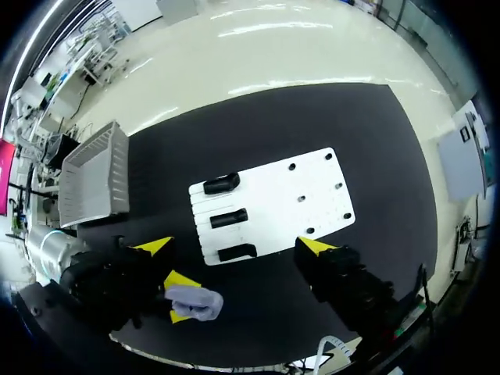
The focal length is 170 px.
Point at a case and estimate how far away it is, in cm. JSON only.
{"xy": [194, 304], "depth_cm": 10.8}
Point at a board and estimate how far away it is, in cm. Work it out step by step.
Pixel: (273, 195)
Endpoints: (260, 165), (283, 250)
Apparent size = sqrt((283 - 260)^2 + (250 - 165)^2) = 88 px
True size ≈ 15.9 cm
Depth = focal length * true size / apparent size = 170 * 15.9 / 88 = 30.7 cm
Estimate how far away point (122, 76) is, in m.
1.729
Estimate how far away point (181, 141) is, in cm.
34.7
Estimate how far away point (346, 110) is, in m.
0.314
